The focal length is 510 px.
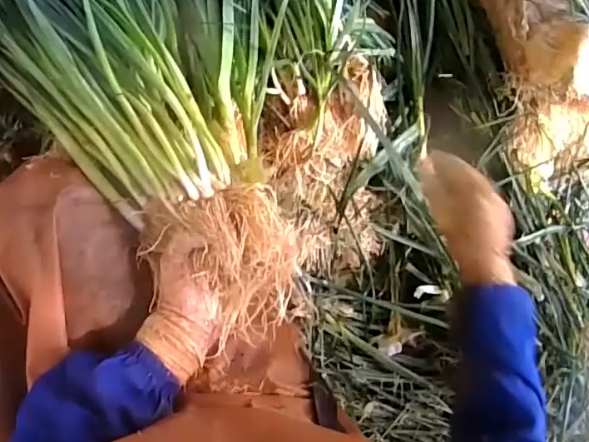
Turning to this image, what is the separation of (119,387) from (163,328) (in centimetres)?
7.0

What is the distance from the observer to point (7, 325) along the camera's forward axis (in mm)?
471

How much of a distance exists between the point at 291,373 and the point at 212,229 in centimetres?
18.0

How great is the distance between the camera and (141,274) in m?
0.480

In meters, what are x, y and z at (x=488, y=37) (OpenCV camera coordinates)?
(0.406, -0.353, 0.925)

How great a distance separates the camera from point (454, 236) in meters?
0.507

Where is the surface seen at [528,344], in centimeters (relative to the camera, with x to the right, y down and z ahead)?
(24.1, 11.8, 46.2)

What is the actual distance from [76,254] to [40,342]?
0.312ft

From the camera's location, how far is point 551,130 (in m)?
0.904

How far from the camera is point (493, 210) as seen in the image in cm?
50.2

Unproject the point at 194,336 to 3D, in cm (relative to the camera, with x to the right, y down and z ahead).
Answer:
(-9.0, 10.7, 45.8)

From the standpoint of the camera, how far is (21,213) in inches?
17.58

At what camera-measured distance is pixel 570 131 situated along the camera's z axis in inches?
35.67

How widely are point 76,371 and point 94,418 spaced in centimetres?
5.0

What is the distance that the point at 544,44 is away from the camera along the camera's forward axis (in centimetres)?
83.1

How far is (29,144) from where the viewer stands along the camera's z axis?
0.606 meters
